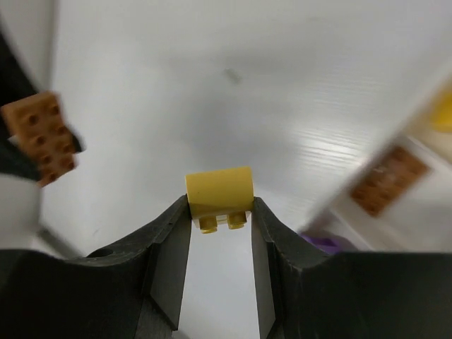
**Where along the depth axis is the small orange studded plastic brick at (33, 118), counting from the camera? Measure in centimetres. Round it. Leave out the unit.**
18

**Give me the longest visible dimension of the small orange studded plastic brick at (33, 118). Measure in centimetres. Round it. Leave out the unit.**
6

